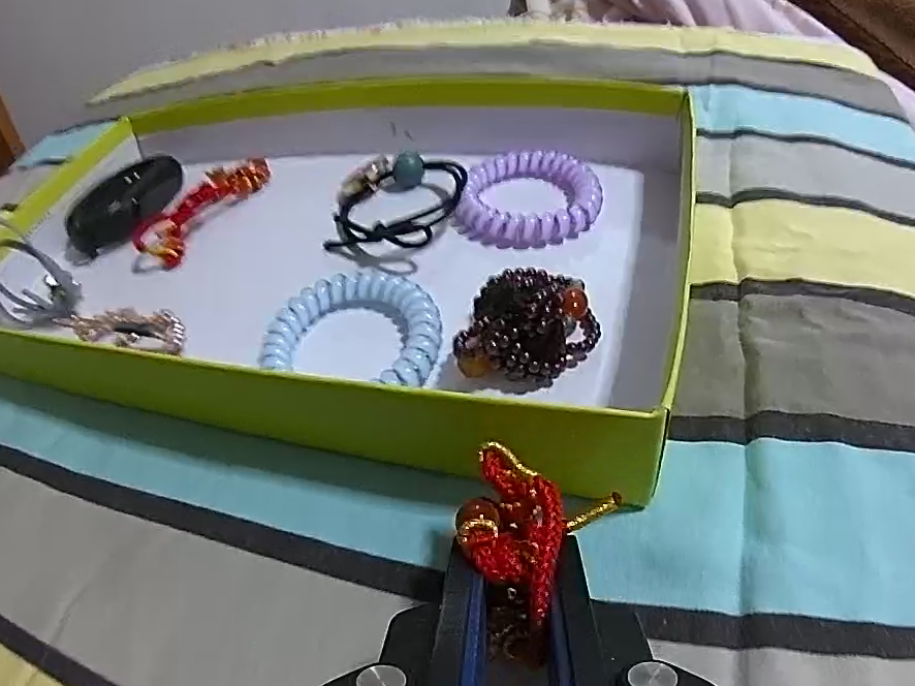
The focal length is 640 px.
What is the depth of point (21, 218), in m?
0.220
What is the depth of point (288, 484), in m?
0.154
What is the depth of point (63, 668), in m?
0.122
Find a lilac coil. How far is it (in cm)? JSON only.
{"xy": [486, 223], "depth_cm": 20.2}
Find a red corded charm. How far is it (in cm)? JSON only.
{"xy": [509, 540], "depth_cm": 10.9}
